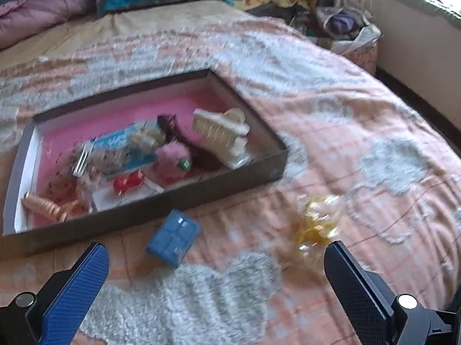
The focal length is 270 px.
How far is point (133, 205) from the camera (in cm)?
22.0
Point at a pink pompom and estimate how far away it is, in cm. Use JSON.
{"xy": [172, 159], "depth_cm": 26.1}
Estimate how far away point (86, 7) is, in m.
0.994
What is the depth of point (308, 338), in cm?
17.6
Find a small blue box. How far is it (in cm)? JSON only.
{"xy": [172, 236], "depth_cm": 21.5}
